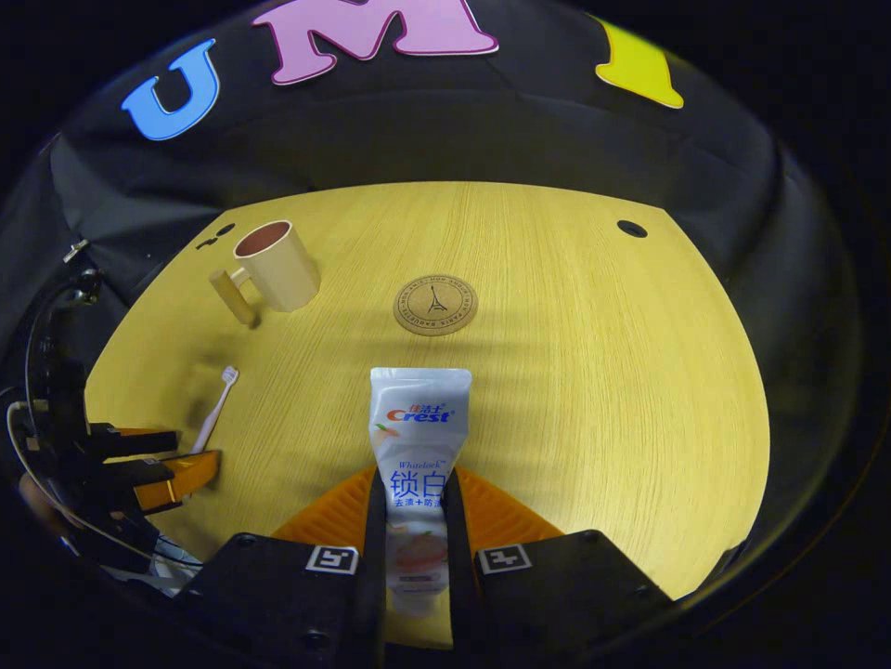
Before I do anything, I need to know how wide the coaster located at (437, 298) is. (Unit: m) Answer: 0.096 m
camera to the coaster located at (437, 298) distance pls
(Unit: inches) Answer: 13.7 in
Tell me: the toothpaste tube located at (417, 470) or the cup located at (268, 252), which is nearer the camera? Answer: the toothpaste tube
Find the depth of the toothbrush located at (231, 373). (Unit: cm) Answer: 30.8 cm
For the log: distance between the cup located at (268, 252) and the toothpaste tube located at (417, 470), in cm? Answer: 29.2 cm
